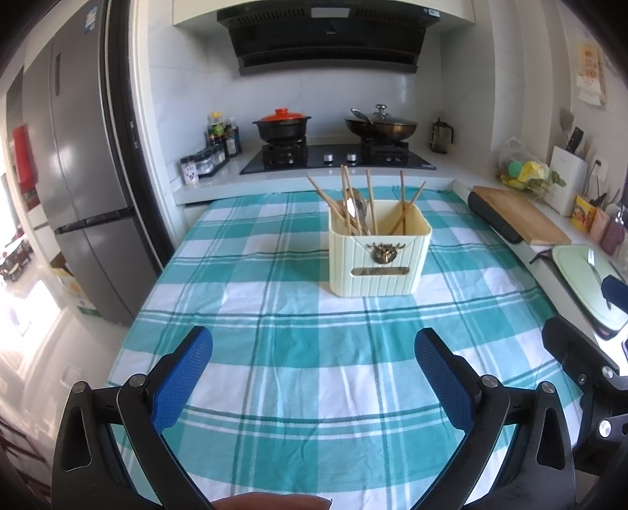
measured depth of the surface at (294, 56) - 84.3 centimeters
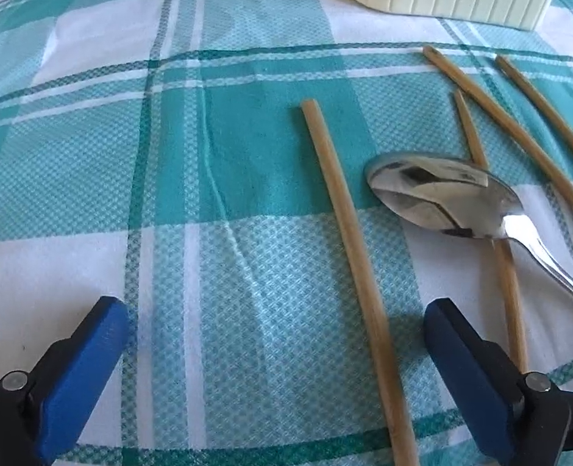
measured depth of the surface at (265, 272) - 12.0 centimeters
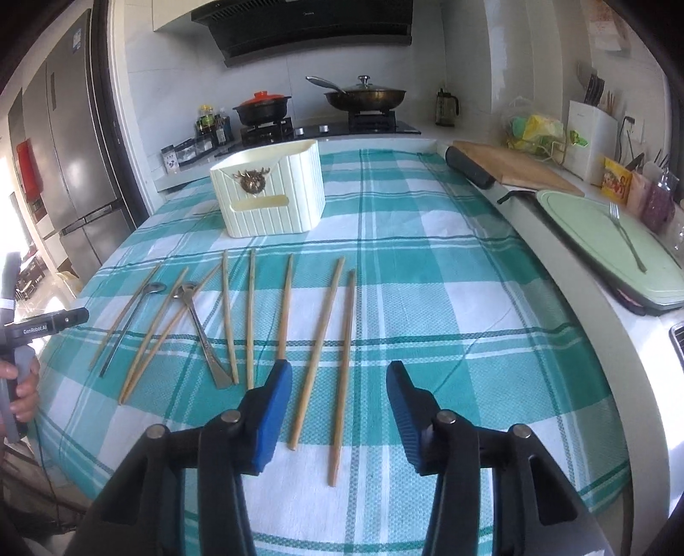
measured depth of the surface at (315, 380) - 21.3 centimeters
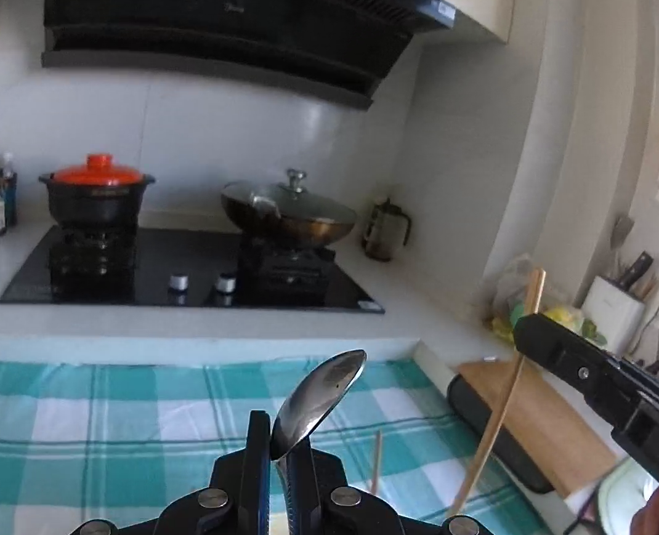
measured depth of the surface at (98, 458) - 33.7 centimeters
